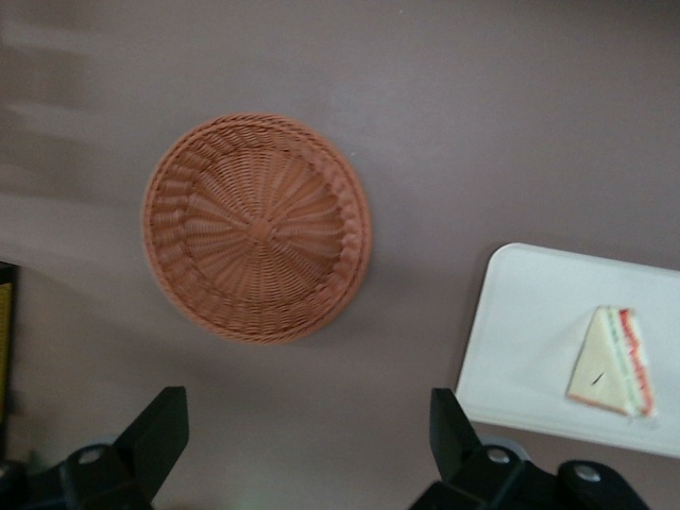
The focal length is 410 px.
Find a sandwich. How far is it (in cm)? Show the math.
Pixel: (613, 362)
Edge pixels: (607, 409), (635, 319)
Size in the image = sqrt((635 - 607)^2 + (409 - 319)^2) = 94 px
True size: about 13.9 cm
Distance = focal length * true size / size in the image = 410 * 13.9 / 94 = 60.6 cm
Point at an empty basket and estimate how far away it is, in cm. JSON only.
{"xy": [258, 228], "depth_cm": 55.7}
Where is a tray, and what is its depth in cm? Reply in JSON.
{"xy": [530, 340], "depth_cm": 58.2}
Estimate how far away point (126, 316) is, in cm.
60.9
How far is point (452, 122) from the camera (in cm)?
53.2
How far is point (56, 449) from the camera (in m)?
0.66
